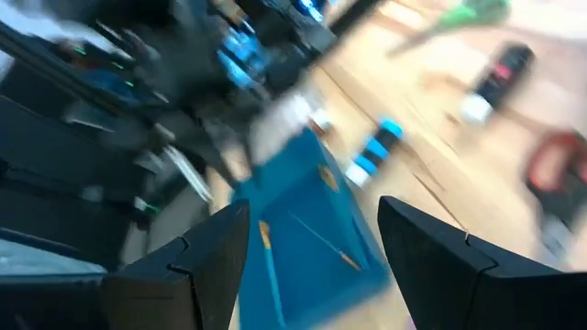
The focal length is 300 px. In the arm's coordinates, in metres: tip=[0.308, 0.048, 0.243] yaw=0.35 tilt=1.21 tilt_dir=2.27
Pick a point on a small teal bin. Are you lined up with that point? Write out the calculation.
Small teal bin: pixel (323, 285)
Going straight down, the gripper lands: below the picture
Gap right in the picture ≈ -0.178 m
Gap up in the picture ≈ 0.075 m
Picture right, in the arm's axes = (cos(yaw), sin(yaw)) = (cos(0.35), sin(0.35)) = (0.939, 0.343)
Picture up, in the arm's axes = (-sin(yaw), cos(yaw)) = (-0.343, 0.939)
Move = gap right · picture right + gap up · picture up = -0.178 · (0.939, 0.343) + 0.075 · (-0.343, 0.939) = (-0.193, 0.009) m
New position = tip + move = (0.308, 0.048) + (-0.193, 0.009) = (0.115, 0.057) m
Length of the move = √((-0.193)² + 0.009²) = 0.193 m
Lined up (within 0.02 m)? 0.193 ≥ 0.02, so no
